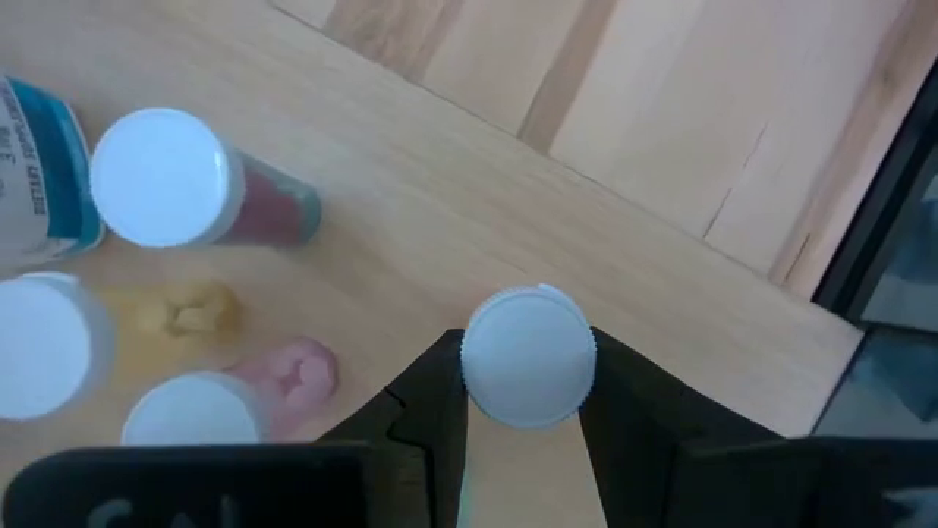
If this photo were printed on thin paper and viewed through the back against a light, would the white-capped bottle near x=528, y=357 appear to the left or right of the pink-bodied bottle near x=163, y=181?
[1] right
[2] left
=> 2
If I flick the pink-bodied bottle near x=163, y=181 sideways toward whichever left-or-right border of the image is farthest, does it go left or right?
[1] right
[2] left
=> 1
Scanning the photo from top to bottom, do you reach the white-capped bottle near x=528, y=357 before the pink-bodied bottle near x=163, y=181?
[1] yes
[2] no
=> 2
